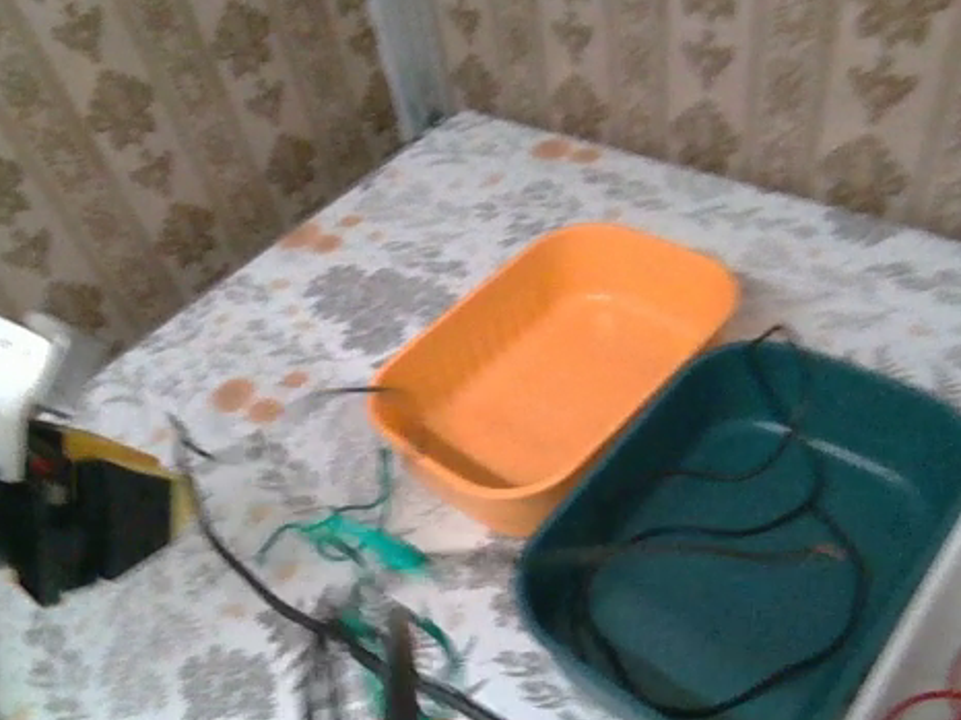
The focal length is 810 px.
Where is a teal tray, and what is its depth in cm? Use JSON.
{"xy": [904, 456], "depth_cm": 45.5}
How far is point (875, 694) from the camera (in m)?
0.34
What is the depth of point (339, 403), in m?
0.63
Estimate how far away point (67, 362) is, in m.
0.37
